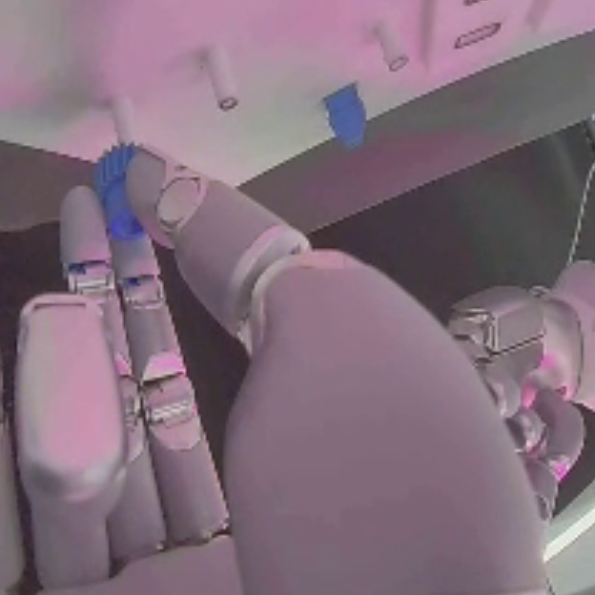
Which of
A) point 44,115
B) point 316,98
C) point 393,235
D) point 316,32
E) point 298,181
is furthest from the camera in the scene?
point 393,235

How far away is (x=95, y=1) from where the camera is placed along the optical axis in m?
0.087

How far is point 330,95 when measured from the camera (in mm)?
208

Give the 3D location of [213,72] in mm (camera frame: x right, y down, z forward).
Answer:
(-30, -67, 133)

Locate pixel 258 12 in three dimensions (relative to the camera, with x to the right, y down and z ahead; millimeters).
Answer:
(-11, -82, 124)

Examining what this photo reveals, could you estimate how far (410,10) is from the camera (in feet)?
0.494

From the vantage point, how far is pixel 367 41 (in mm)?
167

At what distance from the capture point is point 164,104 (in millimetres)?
154

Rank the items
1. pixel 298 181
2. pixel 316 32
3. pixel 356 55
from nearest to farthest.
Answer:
1. pixel 316 32
2. pixel 356 55
3. pixel 298 181

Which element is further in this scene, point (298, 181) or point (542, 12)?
point (298, 181)

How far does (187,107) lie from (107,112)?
0.126 ft

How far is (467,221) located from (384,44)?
2.282 feet

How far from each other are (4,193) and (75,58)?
0.091 metres

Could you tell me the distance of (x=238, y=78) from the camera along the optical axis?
16.0 centimetres

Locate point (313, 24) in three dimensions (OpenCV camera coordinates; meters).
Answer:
(0.009, -0.088, 0.142)

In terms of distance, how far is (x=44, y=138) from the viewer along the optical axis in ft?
0.437

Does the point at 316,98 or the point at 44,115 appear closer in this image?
the point at 44,115

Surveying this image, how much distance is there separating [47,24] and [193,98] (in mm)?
80

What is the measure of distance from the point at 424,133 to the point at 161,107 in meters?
0.271

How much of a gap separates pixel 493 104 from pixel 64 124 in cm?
35.1

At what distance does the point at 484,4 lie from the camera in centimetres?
14.4

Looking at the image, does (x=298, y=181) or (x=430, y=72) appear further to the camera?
(x=298, y=181)

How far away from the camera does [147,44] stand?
114mm
